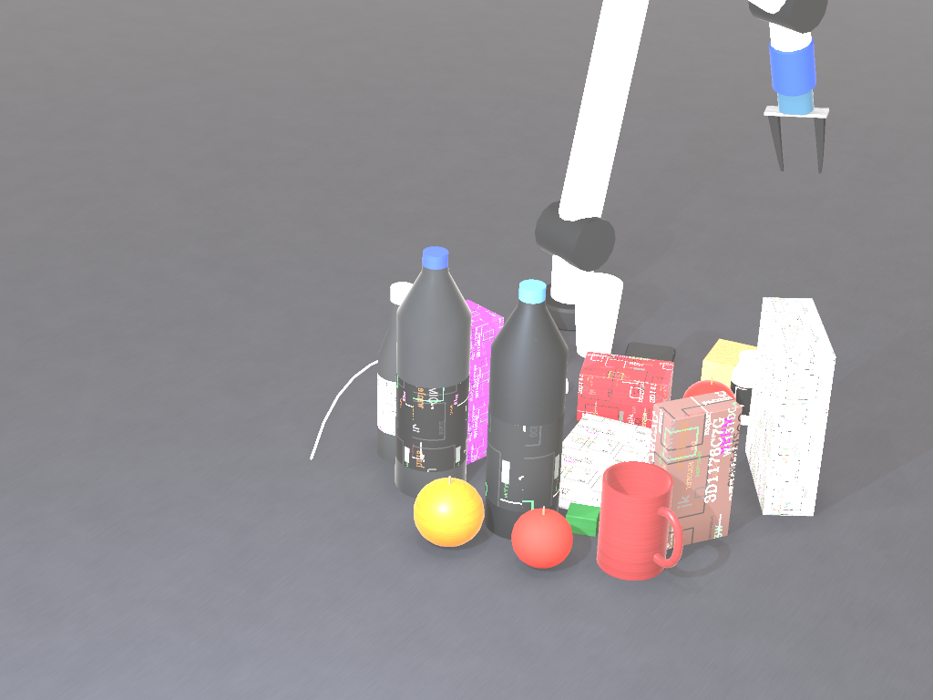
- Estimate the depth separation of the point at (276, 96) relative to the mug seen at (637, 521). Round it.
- 1.5 m
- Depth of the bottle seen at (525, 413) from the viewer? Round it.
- 2.0 m
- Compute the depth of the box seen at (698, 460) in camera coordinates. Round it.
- 2.0 m
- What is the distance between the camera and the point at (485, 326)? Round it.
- 2.1 m
